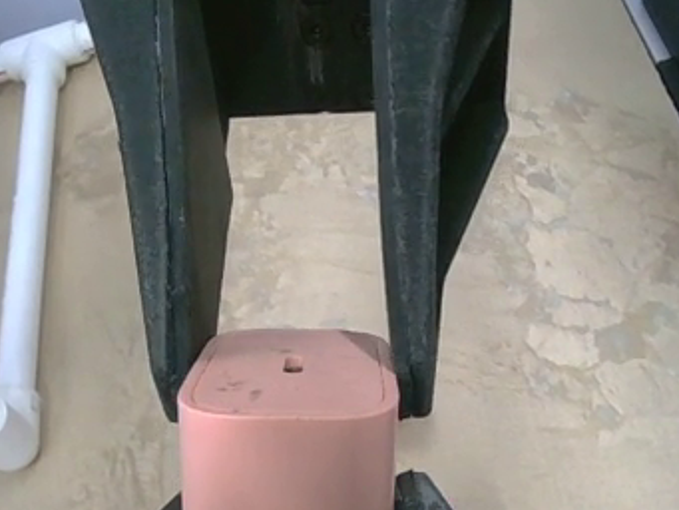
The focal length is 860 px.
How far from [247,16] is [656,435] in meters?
0.35

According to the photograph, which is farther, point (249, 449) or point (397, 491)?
point (397, 491)

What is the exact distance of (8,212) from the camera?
65.9cm

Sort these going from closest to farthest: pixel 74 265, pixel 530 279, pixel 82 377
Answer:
1. pixel 530 279
2. pixel 82 377
3. pixel 74 265

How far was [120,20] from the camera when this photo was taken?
118mm

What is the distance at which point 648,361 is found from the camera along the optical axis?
1.499 ft

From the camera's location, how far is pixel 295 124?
635 mm

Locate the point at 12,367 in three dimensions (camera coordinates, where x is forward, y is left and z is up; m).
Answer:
(0.535, 0.205, -0.071)

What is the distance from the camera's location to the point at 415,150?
0.11 m

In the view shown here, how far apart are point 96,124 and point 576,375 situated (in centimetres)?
42.8

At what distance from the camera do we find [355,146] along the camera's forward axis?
607mm

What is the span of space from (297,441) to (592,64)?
553 mm

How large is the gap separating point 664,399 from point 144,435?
0.30 meters

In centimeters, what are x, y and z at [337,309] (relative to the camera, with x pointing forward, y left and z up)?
(52.9, 0.1, -3.5)

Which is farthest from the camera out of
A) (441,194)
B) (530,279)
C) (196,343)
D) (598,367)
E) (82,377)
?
(82,377)

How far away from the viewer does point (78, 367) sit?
554 mm

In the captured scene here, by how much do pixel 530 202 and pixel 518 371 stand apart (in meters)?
0.12

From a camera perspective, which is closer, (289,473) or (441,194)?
(289,473)

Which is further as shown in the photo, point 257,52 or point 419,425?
point 419,425

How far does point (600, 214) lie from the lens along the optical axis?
0.52m

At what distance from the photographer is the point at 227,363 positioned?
114 millimetres

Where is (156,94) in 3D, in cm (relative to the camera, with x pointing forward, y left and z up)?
(11.7, 2.4, 2.1)

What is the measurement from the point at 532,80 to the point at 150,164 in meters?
0.52
